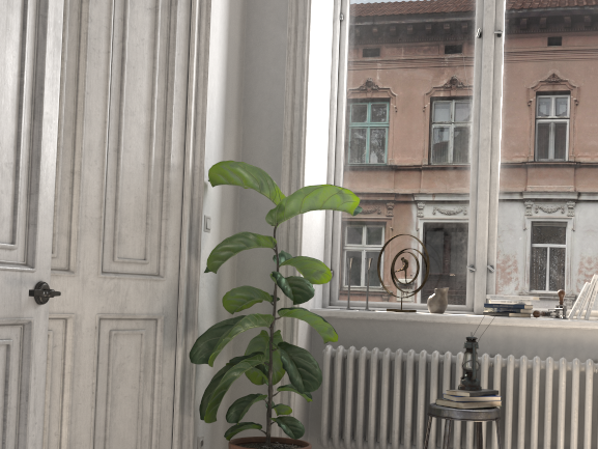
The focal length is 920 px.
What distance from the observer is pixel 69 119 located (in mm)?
3805

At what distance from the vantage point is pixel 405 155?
206 inches

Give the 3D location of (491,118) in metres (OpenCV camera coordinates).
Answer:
(1.06, -0.58, 5.08)

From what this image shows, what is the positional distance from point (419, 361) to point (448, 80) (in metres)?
1.61

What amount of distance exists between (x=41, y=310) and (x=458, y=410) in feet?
6.43

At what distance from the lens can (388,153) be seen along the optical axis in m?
5.26

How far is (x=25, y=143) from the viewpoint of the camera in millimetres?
3080

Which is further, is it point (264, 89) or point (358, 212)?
point (264, 89)

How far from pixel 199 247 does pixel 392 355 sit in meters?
1.21

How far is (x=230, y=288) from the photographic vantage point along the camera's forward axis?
4.85 meters

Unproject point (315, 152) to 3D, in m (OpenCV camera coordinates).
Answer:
(0.09, -0.39, 5.05)

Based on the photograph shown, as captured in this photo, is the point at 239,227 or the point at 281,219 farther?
the point at 239,227

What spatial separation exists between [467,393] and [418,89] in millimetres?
1866

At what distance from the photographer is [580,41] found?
5017 mm

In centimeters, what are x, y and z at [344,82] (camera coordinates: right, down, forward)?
(26, -82, 535)

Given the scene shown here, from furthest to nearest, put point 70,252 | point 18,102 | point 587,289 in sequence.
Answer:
point 587,289 > point 70,252 > point 18,102

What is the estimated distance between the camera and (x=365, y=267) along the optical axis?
524 cm

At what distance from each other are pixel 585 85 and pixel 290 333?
2.07m

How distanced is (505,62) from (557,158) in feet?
1.99

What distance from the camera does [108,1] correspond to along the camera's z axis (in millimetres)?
3950

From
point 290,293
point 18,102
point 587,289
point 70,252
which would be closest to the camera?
point 18,102

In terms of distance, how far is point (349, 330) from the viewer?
16.4 feet

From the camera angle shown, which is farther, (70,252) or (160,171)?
(160,171)
